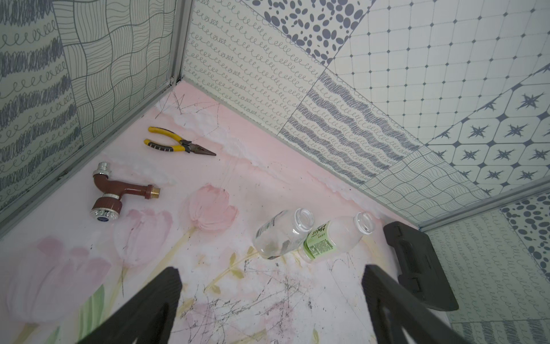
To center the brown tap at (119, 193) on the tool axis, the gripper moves 276 mm left and 110 mm down.
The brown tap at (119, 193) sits 376 mm from the gripper's fingertips.
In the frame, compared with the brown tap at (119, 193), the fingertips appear lower.
